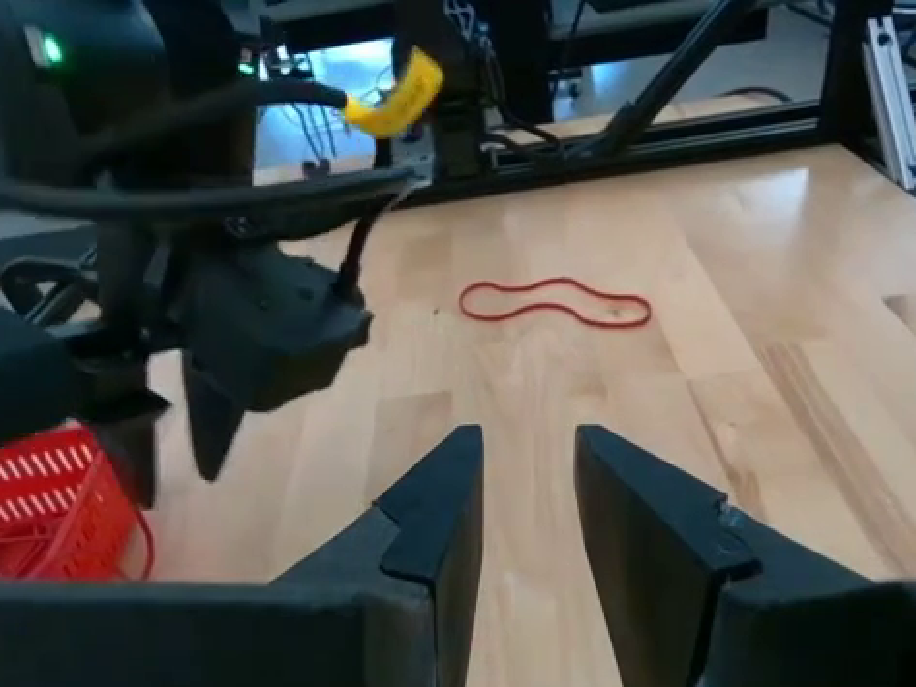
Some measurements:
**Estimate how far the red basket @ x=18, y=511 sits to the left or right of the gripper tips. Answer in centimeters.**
27 centimeters left

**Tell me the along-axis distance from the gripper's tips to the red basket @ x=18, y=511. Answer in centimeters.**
~20 centimeters

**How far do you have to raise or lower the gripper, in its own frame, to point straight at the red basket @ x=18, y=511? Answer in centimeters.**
15 centimeters down

